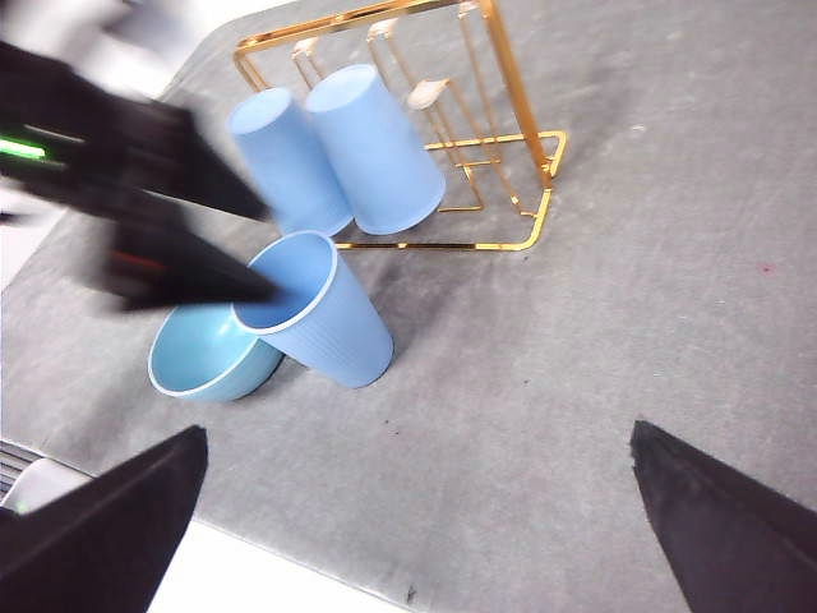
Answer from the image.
Input: To hide the part of the bowl at pixel column 206, row 358, which half of the photo should you cover, the left or right? Answer in JSON.
Output: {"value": "left"}
Input: Turn this picture through a full turn: is the bowl at pixel column 206, row 358 then on the left or right of it? Answer in JSON.
Output: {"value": "left"}
